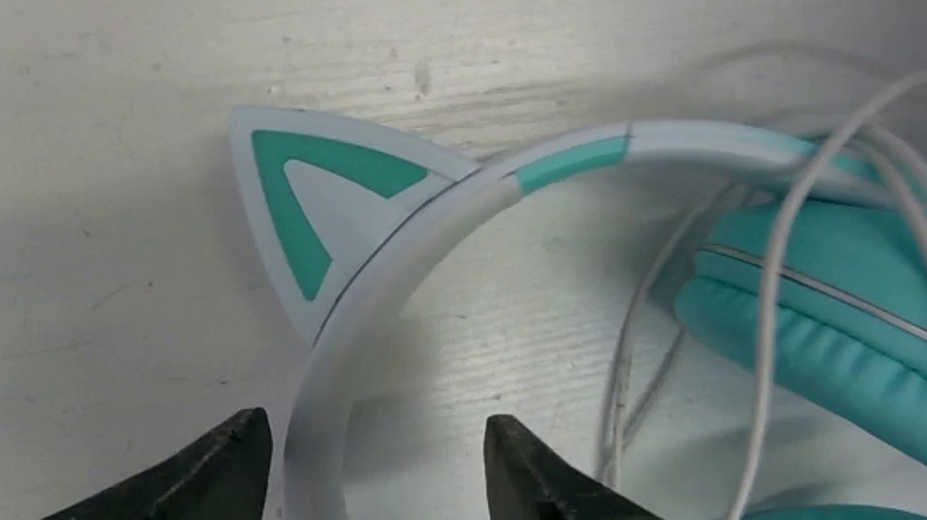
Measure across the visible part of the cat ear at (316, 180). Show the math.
Actual size: about 4.6 cm
Edges: (242, 110), (381, 242)
Size in the image = sqrt((381 - 242)^2 + (242 - 110)^2) = 192 px
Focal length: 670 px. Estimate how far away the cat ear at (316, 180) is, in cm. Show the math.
Depth = focal length * actual size / size in the image = 670 * 4.6 / 192 = 16.1 cm
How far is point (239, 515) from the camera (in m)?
0.128
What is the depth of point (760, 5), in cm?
17.3
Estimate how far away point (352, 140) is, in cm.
15.0
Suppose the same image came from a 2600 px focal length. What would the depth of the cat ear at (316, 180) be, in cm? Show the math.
Depth = focal length * actual size / size in the image = 2600 * 4.6 / 192 = 62.3 cm
